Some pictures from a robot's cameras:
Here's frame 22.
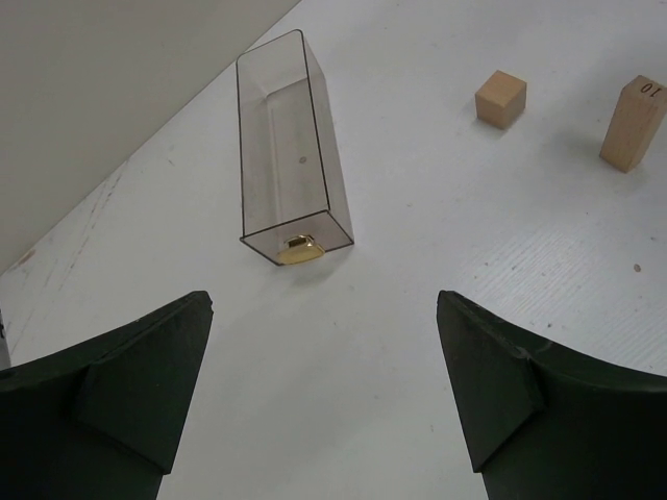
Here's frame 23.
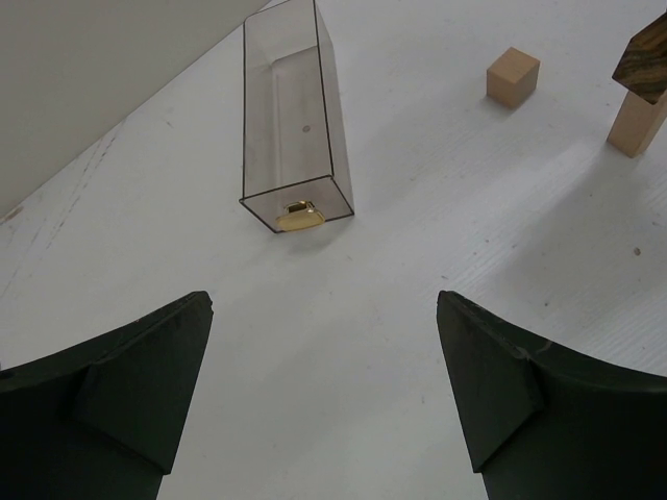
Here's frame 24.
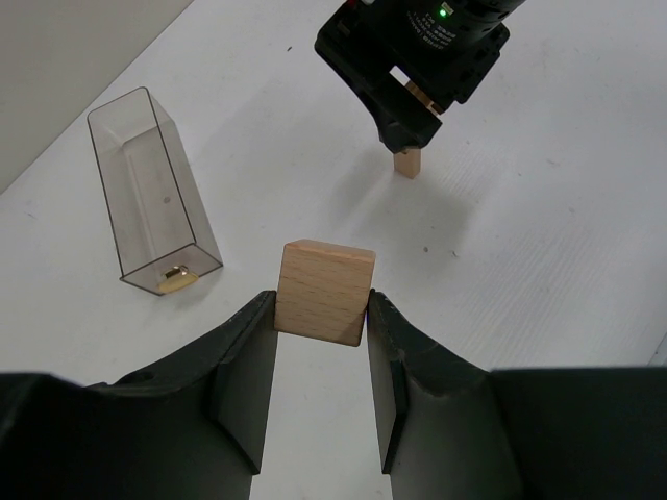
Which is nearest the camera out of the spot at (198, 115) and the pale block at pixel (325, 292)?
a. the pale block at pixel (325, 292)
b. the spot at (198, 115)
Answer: a
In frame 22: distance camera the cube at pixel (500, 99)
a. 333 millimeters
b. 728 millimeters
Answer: a
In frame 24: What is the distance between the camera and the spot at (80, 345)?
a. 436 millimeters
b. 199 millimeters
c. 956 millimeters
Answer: a
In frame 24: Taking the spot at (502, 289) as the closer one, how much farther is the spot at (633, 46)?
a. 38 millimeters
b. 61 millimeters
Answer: b
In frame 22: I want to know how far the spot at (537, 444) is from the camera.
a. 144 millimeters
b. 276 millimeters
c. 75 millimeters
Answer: c
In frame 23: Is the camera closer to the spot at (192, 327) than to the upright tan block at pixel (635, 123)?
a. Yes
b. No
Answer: a
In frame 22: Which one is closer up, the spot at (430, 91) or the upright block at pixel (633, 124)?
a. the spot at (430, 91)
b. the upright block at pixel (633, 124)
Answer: b
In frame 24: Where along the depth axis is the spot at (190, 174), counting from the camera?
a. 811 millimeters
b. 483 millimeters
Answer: b
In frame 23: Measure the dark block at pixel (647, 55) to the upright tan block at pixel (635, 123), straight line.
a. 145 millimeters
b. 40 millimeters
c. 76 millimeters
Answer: c
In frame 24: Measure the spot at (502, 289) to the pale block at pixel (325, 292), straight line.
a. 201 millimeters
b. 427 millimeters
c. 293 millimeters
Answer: c
